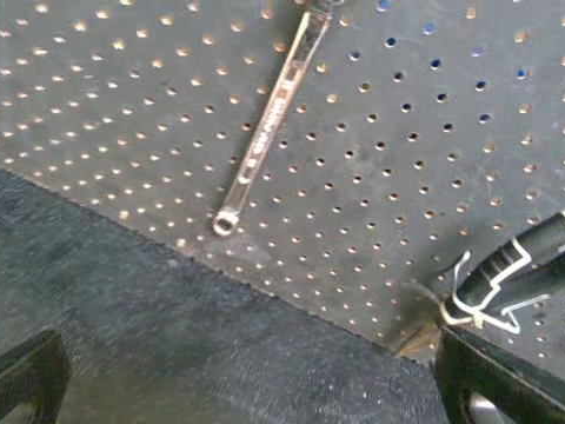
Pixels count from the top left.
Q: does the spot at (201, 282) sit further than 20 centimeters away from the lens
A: Yes
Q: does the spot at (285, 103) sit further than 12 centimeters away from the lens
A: Yes
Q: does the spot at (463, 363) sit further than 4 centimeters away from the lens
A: Yes
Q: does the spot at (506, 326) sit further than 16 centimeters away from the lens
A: Yes
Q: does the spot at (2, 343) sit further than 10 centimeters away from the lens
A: Yes
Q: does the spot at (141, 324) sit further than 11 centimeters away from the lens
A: Yes
